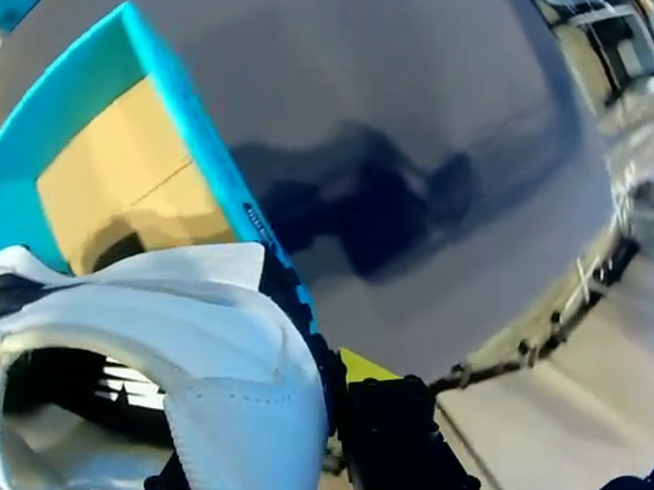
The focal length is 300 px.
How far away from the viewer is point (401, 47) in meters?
0.33

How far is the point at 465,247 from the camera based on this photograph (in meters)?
0.39

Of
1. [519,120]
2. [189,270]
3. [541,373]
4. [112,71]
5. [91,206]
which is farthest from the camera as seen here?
[541,373]

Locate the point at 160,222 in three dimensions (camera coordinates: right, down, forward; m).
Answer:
(-0.203, -0.026, 0.324)

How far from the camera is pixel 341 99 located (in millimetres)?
333

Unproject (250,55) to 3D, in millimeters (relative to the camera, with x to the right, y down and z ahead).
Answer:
(-93, -235, 308)

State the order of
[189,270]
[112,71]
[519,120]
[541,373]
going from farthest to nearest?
[541,373], [519,120], [112,71], [189,270]

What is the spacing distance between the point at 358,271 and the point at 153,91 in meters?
0.35

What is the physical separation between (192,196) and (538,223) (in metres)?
0.51

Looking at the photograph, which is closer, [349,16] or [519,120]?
[349,16]

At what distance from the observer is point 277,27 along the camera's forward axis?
0.30 metres

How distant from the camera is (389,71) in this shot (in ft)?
1.09

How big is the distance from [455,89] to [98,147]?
0.49 meters

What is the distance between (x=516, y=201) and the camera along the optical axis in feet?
1.27

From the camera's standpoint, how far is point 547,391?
1041 millimetres

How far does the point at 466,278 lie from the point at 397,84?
283 mm

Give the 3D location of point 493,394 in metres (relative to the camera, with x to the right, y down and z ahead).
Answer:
(0.801, 0.718, 1.137)

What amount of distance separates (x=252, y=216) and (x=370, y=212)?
15.7 cm

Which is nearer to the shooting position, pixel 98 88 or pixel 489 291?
pixel 98 88

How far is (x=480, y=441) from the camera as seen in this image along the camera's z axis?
0.88 metres

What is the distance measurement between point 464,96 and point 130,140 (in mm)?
449

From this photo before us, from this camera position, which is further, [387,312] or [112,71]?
[387,312]

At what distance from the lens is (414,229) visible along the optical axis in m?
0.37
